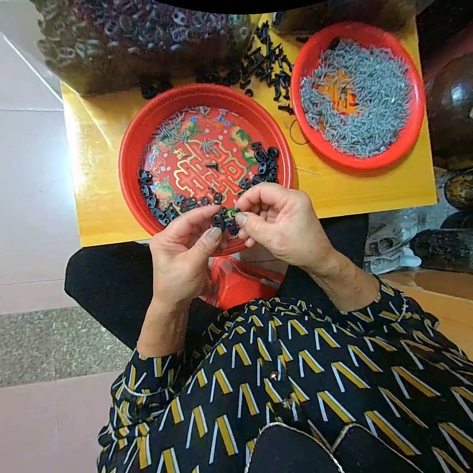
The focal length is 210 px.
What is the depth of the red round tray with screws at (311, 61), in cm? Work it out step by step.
Opposite edges: (357, 22), (357, 170)
Physical size ~ 24.3 cm
Size in the image = 170 - 22 = 148 px
Distance from the camera = focal length * physical size / size in the image = 210 * 24.3 / 148 = 34.5 cm
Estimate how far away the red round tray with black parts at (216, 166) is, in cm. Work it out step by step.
Opposite edges: (118, 176), (283, 133)
Physical size ~ 24.9 cm
Size in the image = sqrt((283 - 118)**2 + (176 - 133)**2) = 171 px
Distance from the camera = focal length * physical size / size in the image = 210 * 24.9 / 171 = 30.6 cm
